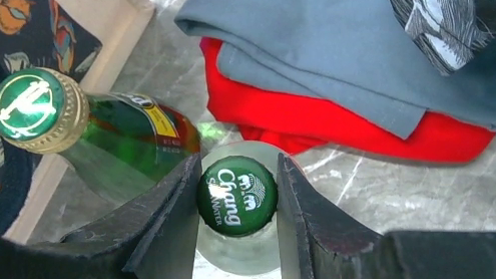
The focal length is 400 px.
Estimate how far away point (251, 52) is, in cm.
26.7
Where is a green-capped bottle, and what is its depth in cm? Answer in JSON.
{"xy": [252, 167], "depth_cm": 12.6}
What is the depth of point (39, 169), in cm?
29.0
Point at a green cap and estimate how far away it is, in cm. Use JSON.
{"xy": [222, 209], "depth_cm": 9.6}
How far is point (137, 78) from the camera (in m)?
0.327
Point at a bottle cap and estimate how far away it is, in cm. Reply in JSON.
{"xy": [38, 104], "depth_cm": 12.4}
